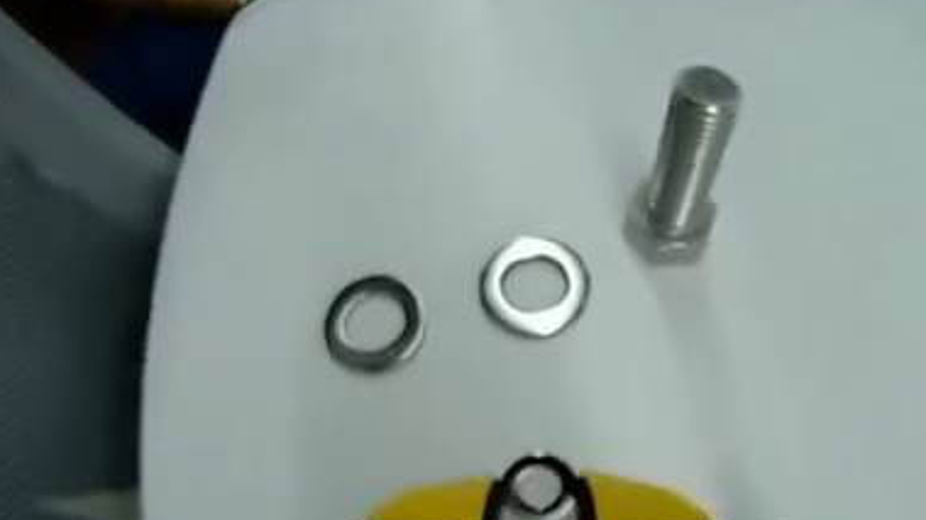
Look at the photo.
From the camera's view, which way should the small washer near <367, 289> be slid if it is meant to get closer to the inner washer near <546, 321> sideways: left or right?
right
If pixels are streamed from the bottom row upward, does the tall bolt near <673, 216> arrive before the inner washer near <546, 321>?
no
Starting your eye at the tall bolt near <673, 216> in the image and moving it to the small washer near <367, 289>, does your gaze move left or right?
left
